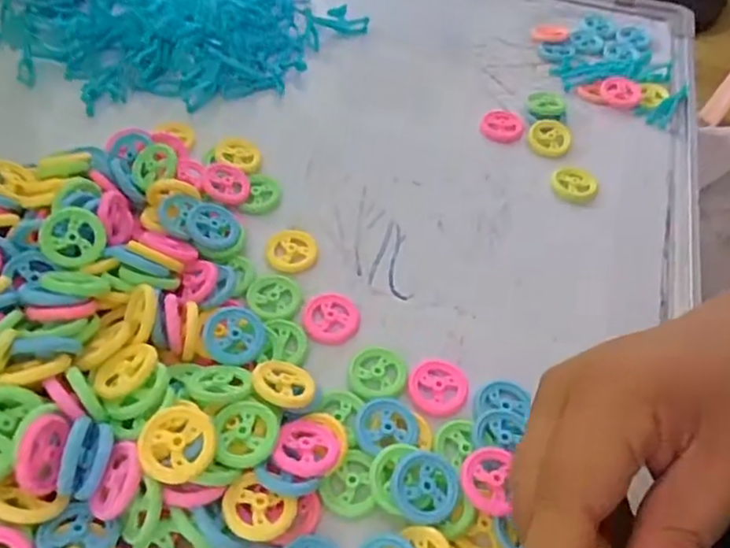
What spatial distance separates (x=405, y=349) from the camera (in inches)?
12.96

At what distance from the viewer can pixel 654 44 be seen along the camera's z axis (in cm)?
53.3

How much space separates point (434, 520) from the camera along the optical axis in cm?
26.4

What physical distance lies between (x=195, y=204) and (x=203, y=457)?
160 millimetres

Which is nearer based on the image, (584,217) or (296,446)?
(296,446)

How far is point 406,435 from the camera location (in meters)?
0.292

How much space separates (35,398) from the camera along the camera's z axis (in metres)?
0.257

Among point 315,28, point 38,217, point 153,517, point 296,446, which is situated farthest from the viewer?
point 315,28

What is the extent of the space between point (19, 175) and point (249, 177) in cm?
12.9

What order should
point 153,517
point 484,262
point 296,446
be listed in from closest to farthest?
point 153,517 → point 296,446 → point 484,262

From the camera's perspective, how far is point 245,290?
342 millimetres

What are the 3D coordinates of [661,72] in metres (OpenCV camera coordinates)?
(0.233, -0.159, 0.492)

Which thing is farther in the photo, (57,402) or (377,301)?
(377,301)

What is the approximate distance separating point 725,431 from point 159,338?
23.4 centimetres

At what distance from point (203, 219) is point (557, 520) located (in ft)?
0.806

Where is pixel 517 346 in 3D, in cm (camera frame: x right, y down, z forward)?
(8.1, 3.8, 33.4)

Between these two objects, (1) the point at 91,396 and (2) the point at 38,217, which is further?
(2) the point at 38,217

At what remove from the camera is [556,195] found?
403 mm

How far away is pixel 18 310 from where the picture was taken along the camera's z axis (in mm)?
280

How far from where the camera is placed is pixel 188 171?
0.382 metres

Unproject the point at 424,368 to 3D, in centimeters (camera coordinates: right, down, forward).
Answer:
(3.0, 4.8, 32.1)

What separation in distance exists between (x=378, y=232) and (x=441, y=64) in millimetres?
186

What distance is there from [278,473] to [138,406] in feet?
0.216
